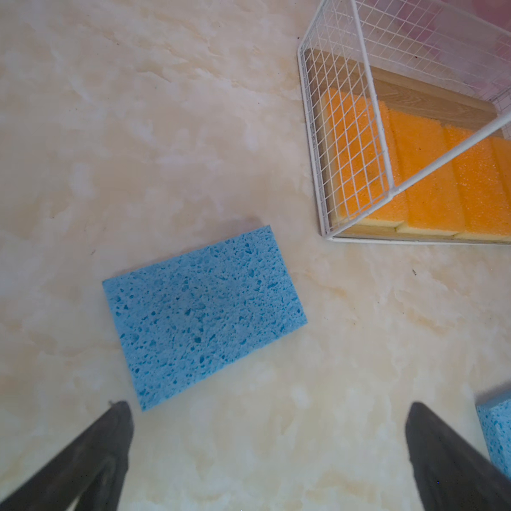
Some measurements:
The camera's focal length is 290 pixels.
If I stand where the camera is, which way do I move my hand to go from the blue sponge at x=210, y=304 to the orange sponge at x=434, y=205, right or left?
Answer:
right
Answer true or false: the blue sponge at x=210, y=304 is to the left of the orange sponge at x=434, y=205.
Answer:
true
